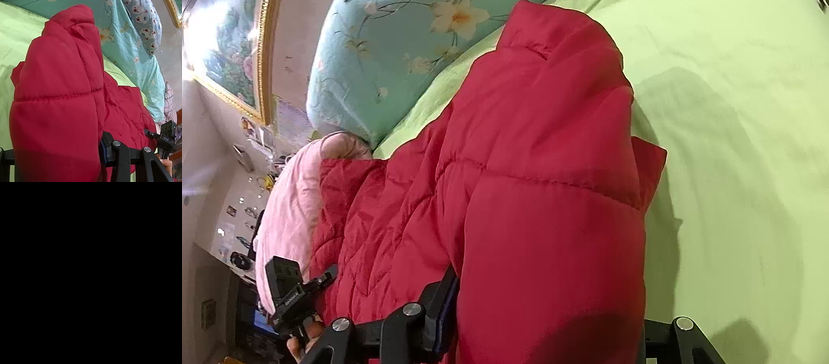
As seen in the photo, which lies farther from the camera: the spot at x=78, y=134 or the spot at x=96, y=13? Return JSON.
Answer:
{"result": "spot at x=96, y=13"}
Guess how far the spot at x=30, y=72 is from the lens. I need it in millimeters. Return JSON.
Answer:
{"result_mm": 64}
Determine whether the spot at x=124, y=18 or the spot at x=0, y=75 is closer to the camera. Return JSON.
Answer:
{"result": "spot at x=0, y=75"}
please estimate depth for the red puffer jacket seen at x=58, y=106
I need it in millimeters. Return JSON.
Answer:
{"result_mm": 64}
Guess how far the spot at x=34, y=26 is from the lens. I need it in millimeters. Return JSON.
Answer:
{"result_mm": 309}
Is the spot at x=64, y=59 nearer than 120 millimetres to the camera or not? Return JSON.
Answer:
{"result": true}
